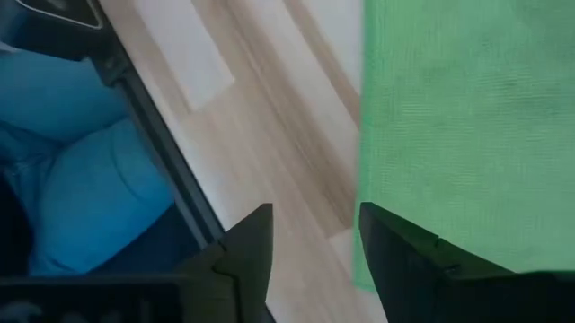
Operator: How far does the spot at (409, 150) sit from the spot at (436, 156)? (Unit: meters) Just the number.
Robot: 0.012
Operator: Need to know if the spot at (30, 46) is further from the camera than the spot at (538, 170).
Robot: yes
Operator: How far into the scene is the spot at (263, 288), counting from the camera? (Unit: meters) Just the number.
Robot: 0.088
